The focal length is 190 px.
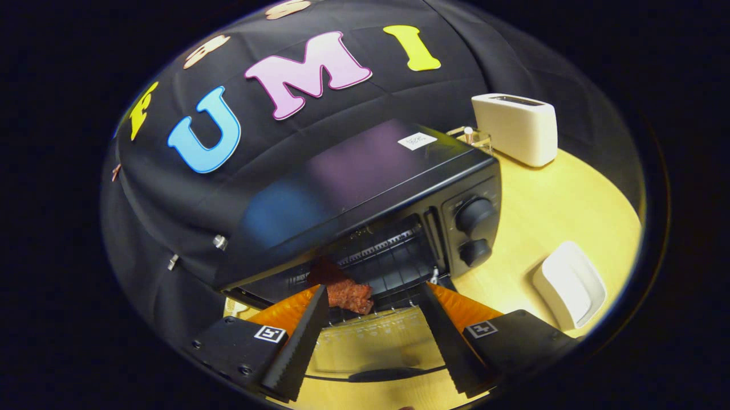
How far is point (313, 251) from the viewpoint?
0.414 ft

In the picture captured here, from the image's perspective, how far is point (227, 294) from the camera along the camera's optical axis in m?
0.149

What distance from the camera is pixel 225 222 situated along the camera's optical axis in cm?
60.5

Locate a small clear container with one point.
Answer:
[474,137]

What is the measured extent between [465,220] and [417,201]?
47mm

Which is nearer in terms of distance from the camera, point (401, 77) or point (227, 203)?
point (401, 77)

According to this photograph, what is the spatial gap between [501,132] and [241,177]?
2.696 feet

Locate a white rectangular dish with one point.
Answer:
[570, 285]

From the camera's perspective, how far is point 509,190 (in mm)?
300

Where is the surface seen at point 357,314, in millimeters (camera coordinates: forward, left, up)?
(225, 18, -165)

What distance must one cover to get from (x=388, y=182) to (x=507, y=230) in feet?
0.802

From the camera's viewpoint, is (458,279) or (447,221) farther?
(458,279)

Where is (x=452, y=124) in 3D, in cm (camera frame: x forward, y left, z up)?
(61.6, -32.6, 40.5)

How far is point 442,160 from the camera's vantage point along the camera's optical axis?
13.5 centimetres

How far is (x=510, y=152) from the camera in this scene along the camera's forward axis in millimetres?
351

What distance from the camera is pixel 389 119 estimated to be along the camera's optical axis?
0.557 m

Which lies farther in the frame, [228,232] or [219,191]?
[228,232]

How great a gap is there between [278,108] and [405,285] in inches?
24.90

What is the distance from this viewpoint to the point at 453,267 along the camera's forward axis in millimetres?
192
